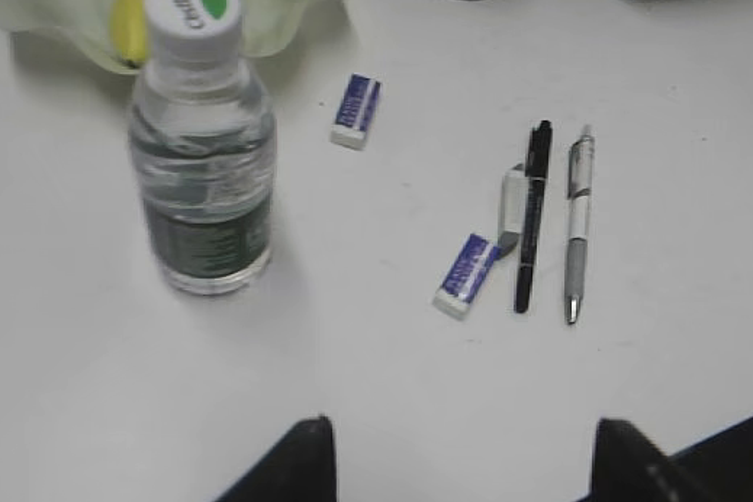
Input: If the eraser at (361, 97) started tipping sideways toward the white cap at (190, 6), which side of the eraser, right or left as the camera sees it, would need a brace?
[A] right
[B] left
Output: [B]
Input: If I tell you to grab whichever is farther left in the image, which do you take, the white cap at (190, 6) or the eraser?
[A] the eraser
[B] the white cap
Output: [B]
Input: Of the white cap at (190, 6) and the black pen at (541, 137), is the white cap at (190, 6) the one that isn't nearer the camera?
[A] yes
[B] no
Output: [B]
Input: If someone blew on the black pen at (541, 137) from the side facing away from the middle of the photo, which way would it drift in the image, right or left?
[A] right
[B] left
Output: [B]
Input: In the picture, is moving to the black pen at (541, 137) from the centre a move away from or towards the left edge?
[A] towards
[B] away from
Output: [B]
